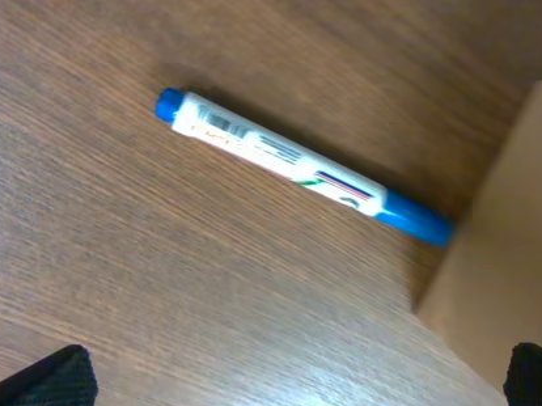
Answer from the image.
- offset fingertips→the blue-capped marker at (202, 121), gripper frame, all three axes
In millimeters, please.
- left: 38 millimeters, up: 34 millimeters, forward: 89 millimeters
